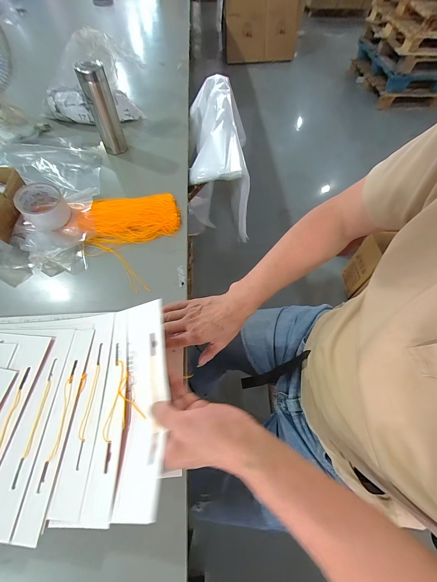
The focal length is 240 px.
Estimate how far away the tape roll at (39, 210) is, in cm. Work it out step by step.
Opposite edges: (15, 207), (69, 207)
Physical span ~ 11.5 cm
Span in the image = 69 - 15 = 54 px
Distance = focal length * physical span / span in the image = 240 * 11.5 / 54 = 51.1 cm
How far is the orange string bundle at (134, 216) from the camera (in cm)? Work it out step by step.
Opposite edges: (77, 225), (181, 215)
Physical span ~ 24.0 cm
Span in the image = sqrt((181 - 77)**2 + (225 - 215)**2) = 104 px
Distance = focal length * physical span / span in the image = 240 * 24.0 / 104 = 55.4 cm
